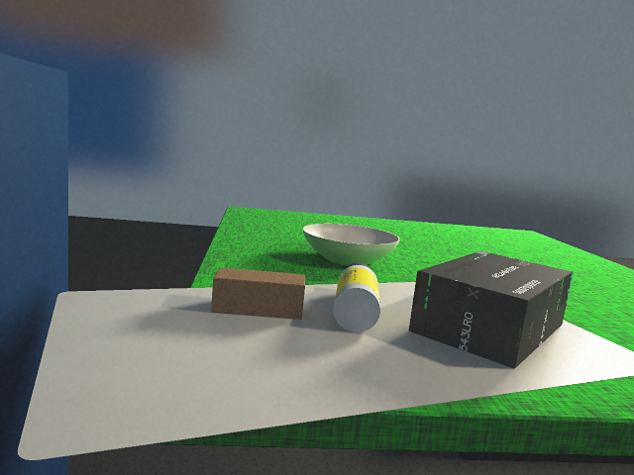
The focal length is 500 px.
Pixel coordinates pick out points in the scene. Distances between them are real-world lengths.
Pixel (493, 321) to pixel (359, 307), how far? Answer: 11.5 centimeters
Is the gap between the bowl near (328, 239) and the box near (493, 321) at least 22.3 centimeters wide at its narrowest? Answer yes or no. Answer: No
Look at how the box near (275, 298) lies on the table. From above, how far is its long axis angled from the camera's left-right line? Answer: 2°
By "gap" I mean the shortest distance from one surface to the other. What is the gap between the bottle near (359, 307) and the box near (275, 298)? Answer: 2.9 centimeters
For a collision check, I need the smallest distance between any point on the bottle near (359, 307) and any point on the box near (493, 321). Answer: 3.0 centimeters
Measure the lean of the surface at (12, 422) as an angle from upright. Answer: 0°
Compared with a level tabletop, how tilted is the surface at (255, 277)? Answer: 2°
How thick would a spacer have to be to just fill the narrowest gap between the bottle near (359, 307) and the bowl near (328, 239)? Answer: 8.1 centimeters
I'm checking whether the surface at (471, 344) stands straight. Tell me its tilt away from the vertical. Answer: 0°
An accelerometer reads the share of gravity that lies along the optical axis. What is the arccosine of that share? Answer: 78°
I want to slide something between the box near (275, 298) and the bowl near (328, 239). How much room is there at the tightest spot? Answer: 15.3 centimeters
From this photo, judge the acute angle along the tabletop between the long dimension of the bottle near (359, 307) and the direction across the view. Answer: 85°
